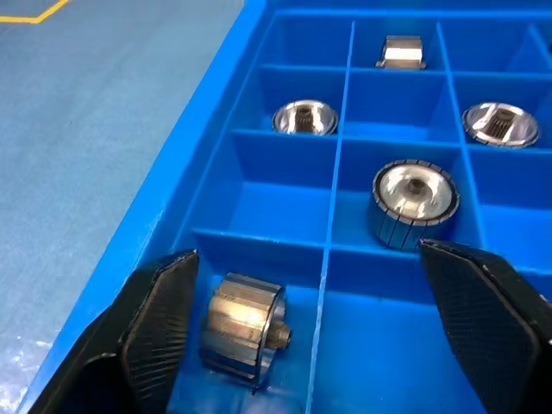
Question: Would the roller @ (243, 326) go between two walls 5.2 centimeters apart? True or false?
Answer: True

